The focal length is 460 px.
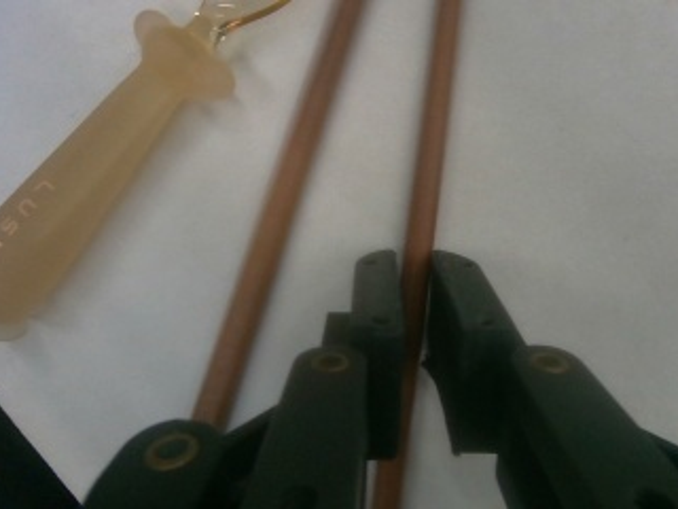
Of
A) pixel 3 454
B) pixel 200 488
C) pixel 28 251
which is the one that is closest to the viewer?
pixel 200 488

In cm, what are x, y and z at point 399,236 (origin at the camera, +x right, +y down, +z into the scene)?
(1.4, -0.4, 10.8)

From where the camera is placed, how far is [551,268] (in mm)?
107

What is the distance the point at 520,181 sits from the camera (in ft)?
0.350

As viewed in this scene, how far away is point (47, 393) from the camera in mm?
118

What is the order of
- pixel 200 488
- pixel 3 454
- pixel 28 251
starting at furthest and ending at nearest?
1. pixel 3 454
2. pixel 28 251
3. pixel 200 488

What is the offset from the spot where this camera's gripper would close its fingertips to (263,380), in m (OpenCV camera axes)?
(-0.034, 0.024, 0.001)

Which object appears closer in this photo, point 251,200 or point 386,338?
point 386,338

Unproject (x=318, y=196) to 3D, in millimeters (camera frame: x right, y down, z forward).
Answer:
(-5, -14, 111)

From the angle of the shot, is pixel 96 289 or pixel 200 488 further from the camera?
pixel 96 289

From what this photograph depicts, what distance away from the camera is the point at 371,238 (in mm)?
110

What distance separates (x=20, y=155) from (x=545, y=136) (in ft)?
0.417

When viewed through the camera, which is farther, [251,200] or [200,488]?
[251,200]

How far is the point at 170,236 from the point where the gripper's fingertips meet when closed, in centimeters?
5.8

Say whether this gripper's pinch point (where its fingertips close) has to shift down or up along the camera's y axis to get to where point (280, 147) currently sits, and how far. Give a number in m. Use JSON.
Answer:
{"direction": "up", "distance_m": 0.032}

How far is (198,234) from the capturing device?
0.372 ft

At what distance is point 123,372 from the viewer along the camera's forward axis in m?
0.116

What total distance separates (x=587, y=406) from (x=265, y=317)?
75 mm

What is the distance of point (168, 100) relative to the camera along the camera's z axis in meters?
0.104

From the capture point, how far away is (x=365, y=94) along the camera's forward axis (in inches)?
4.29

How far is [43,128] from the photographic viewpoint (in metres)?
0.116

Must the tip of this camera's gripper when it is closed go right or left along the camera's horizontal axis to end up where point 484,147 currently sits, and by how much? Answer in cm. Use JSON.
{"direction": "right", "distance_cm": 1.8}

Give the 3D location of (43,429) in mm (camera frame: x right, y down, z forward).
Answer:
(-73, 43, 118)

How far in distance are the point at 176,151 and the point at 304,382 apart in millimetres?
74

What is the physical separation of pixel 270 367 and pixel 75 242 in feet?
0.170

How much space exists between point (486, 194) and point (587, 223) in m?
0.025

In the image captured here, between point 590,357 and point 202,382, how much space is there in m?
0.094
